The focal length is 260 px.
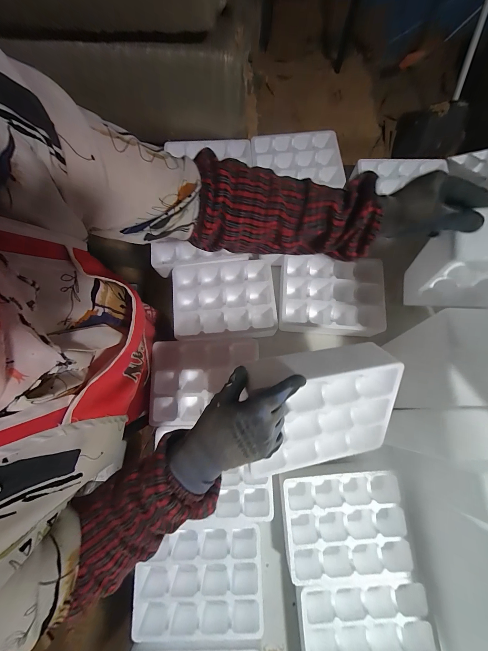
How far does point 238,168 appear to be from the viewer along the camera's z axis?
325 mm

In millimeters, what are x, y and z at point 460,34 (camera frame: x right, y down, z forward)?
(1273, -1711, 1515)

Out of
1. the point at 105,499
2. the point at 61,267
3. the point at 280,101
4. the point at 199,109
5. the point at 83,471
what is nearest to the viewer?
the point at 61,267

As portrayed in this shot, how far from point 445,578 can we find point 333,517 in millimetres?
194

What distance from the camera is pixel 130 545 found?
292 mm

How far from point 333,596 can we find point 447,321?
55.8cm

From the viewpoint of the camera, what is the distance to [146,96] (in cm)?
69.6

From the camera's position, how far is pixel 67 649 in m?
1.202

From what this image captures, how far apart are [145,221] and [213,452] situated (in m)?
0.269

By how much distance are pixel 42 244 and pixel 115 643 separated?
1.961 meters

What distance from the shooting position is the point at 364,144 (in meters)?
1.505

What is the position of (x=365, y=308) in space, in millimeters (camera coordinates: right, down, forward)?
(290, -40, 613)

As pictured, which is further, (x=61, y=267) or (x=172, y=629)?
(x=172, y=629)

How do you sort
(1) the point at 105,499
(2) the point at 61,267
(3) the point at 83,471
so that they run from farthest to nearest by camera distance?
1. (1) the point at 105,499
2. (3) the point at 83,471
3. (2) the point at 61,267

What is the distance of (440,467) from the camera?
421 millimetres

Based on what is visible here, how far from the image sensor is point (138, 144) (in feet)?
0.845

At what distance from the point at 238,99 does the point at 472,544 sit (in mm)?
1010

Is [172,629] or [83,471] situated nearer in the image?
[83,471]

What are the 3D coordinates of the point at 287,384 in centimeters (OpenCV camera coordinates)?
(5.5, 7.4, 32.2)

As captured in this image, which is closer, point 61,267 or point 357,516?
point 61,267

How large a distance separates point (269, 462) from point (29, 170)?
1.511ft

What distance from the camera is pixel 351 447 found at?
0.443m

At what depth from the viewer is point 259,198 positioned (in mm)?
324
